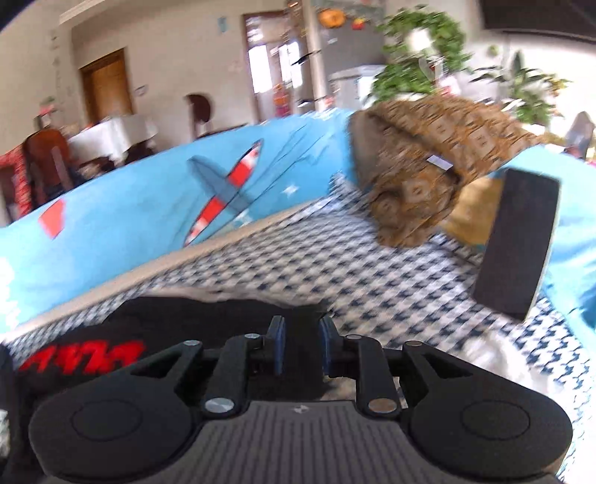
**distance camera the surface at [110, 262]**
15 in

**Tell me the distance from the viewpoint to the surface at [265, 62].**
132 in

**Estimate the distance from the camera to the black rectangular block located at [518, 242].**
9 in

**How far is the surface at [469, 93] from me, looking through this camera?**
37 in

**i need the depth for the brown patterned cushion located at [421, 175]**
11 in

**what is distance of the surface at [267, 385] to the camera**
8 in

